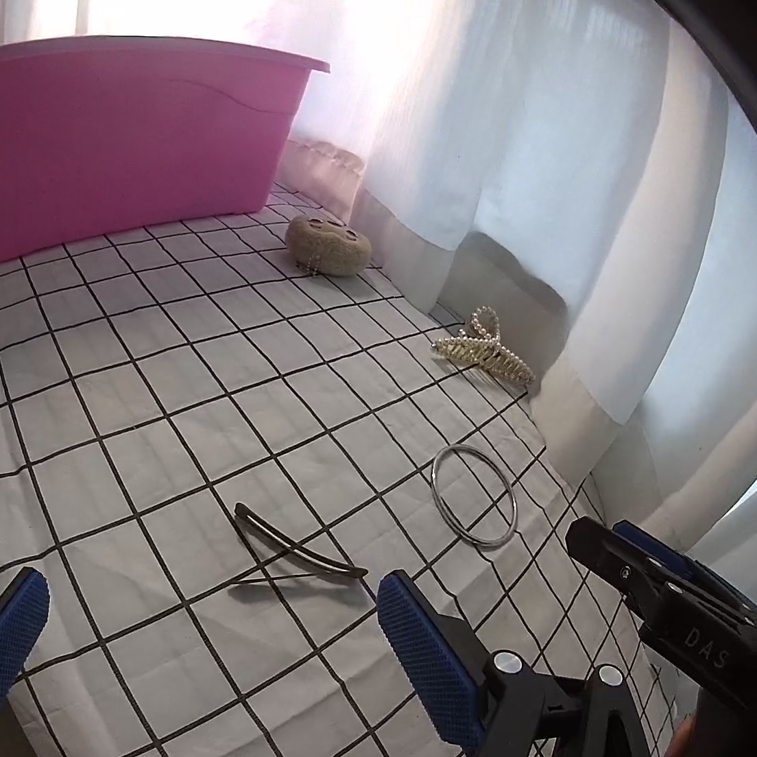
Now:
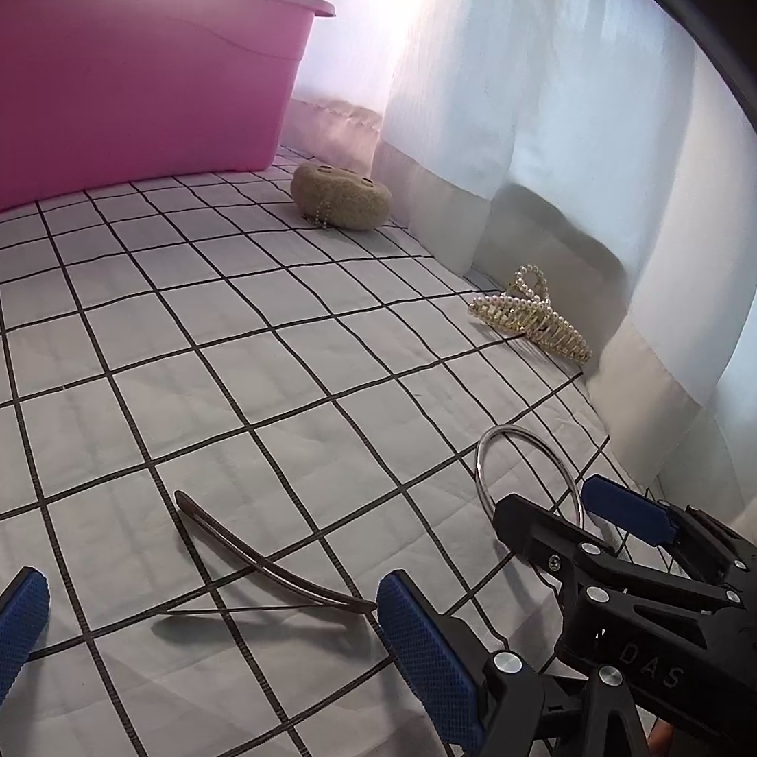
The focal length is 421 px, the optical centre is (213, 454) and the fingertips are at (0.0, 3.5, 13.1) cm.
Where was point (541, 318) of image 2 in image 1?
[492, 351]
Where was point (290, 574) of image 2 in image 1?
[312, 553]
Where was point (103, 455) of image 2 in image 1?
[176, 480]
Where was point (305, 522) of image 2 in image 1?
[316, 520]
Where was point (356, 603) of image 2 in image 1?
[353, 570]
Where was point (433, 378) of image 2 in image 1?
[400, 410]
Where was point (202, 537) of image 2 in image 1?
[253, 533]
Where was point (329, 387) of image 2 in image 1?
[325, 422]
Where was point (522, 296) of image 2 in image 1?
[475, 335]
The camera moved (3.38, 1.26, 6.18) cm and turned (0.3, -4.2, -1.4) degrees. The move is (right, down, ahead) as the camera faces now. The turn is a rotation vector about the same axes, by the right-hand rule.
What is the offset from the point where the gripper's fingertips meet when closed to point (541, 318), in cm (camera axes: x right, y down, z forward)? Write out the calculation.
Same point in image 1: (492, 351)
Lens distortion: too large to triangulate
Depth by eye ~ 20.0 cm
Right of the camera ~ 21.2 cm
Down from the camera ~ -8.8 cm
Offset = (right, down, depth) - fingertips = (21.2, -8.8, 20.0) - (0.0, 3.5, 13.1) = (21.2, -12.3, 6.9) cm
Between the fingers? no
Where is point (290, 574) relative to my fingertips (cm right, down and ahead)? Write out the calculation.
Same point in image 1: (312, 553)
Lens distortion: small
Corrected for the turn = (312, 553) rotated by (-0.3, 4.2, 1.4) degrees = (343, 560)
Disparity in x = 343 - 290 = 53 px
Pixels from centre = 343 - 213 = 130 px
Depth = (focal length * move right - pixels from centre * move ahead) / disparity = (421 * 3.38 - 130 * 6.18) / 53 = (1422.98 - 803.4) / 53 = 619.58 / 53 = 11.7 cm
Right of the camera = (x - centre x) * depth / focal length = (290 - 213) * 11.7 / 421 = 2.1 cm
Down from the camera = (y - centre y) * depth / focal length = (574 - 454) * 11.7 / 421 = 3.3 cm
Offset = (right, down, depth) - fingertips = (2.1, 3.3, 11.7) - (0.0, 3.5, 13.1) = (2.1, -0.2, -1.4) cm
Between the fingers? maybe
